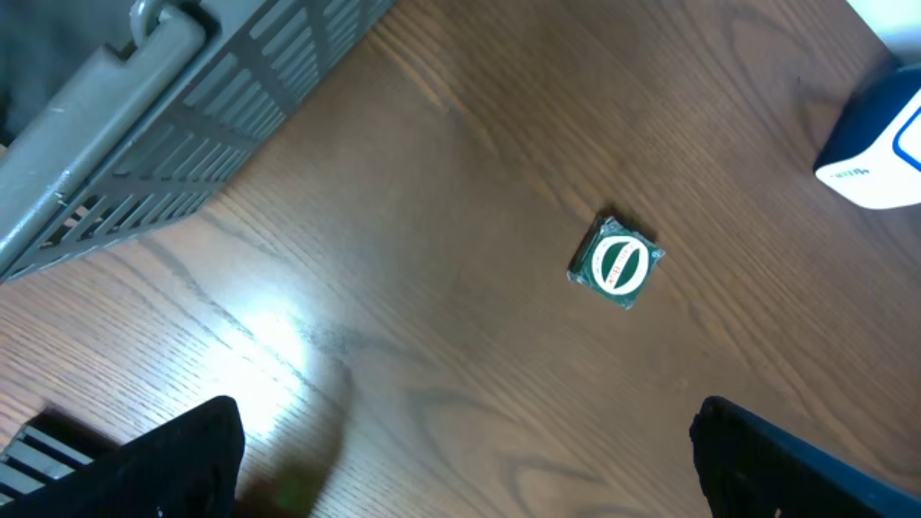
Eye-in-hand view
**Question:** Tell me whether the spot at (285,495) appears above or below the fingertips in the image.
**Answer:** In the image, the spot at (285,495) is below the fingertips.

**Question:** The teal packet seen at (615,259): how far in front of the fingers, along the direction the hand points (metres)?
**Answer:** Roughly 0.300 m.

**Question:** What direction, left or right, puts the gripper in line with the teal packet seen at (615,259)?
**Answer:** For the teal packet seen at (615,259), it's right.

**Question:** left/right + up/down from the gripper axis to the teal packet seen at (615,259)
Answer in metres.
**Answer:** Move the gripper 0.134 m right and 0.109 m down.

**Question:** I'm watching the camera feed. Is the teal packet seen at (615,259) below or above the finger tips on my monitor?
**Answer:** In the photo, the teal packet seen at (615,259) is above the finger tips.

